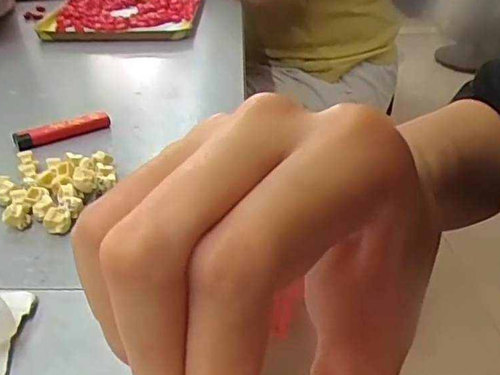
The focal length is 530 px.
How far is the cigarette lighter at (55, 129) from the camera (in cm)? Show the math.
Edge pixels: (14, 143), (109, 117)
True size ≈ 8.3 cm
Size in pixels = √((109 − 14)² + (143 − 117)²) = 98 px
Depth = focal length × true size ÷ size in pixels = 530 × 8.3 ÷ 98 = 44.9 cm
